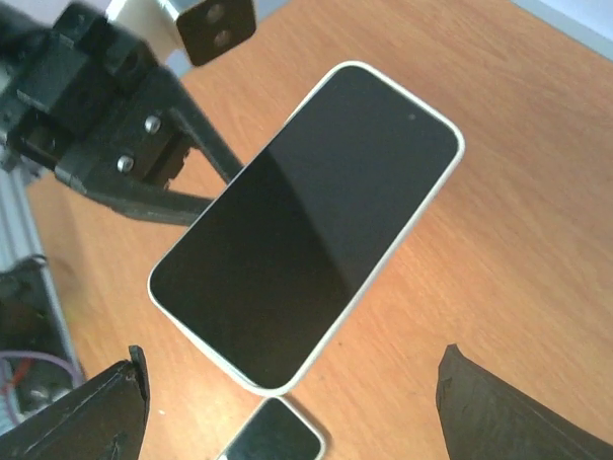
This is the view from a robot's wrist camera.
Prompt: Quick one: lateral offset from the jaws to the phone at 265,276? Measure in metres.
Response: Approximately 0.010 m to the left.

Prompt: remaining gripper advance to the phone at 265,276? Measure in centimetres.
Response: 6.7 cm.

